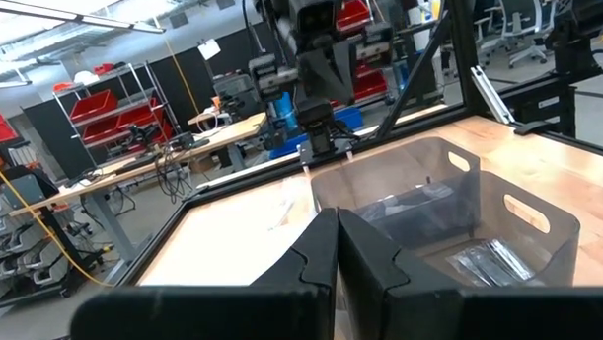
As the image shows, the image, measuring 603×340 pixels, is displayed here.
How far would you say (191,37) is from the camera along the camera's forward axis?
14.311 ft

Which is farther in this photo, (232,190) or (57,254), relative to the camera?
(57,254)

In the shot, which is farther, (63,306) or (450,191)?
(63,306)

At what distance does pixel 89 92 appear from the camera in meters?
4.368

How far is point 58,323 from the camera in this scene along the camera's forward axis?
7.526 ft

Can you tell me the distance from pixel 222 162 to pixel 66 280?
1685 millimetres

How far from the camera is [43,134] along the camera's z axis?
459.5 centimetres

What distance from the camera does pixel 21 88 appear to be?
4.339 metres

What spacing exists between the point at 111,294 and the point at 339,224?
64mm

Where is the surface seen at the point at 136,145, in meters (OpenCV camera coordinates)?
(-1.399, -0.205, 2.736)

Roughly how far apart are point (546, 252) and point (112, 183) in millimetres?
2435

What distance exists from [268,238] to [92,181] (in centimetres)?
229.6

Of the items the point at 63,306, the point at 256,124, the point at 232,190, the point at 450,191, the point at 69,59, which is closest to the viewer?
the point at 450,191

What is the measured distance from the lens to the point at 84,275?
8.643ft

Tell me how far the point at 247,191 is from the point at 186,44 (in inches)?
168.04

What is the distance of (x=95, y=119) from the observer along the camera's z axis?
4382mm

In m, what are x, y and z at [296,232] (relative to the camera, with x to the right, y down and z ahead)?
(-0.008, 0.100, 0.509)

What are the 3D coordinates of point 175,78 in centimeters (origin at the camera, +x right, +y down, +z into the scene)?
(-172.6, -124.8, 439.9)

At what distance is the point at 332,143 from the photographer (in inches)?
29.75

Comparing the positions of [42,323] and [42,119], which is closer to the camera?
[42,323]

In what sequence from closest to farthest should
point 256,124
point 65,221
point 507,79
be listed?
point 256,124 → point 65,221 → point 507,79

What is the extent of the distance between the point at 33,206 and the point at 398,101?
251.5 centimetres

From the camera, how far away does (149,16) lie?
4191 millimetres
